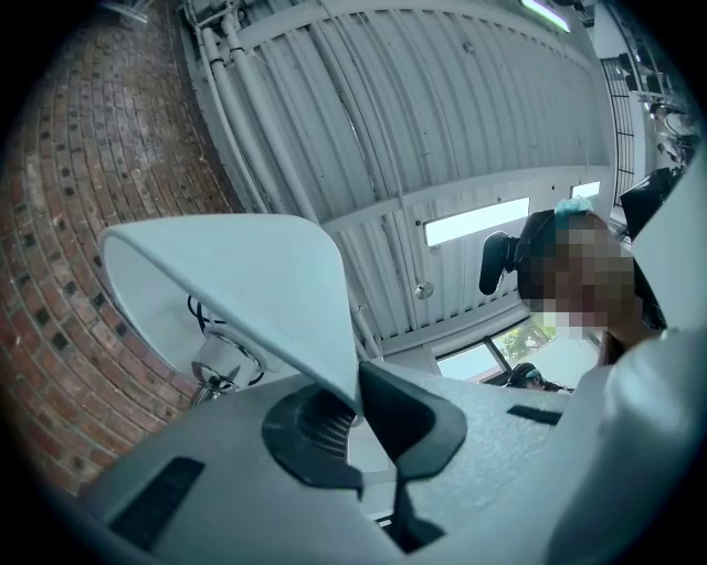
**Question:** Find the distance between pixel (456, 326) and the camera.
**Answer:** 2.13 meters, roughly.

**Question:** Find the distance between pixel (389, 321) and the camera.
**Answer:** 2.21 meters, roughly.

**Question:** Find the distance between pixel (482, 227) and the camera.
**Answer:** 1.19 meters, roughly.

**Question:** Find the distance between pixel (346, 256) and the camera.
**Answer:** 1.68 meters, roughly.

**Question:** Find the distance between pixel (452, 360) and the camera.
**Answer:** 2.16 meters, roughly.

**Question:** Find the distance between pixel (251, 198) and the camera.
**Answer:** 1.09 meters, roughly.

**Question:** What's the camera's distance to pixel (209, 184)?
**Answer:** That's 0.72 meters.

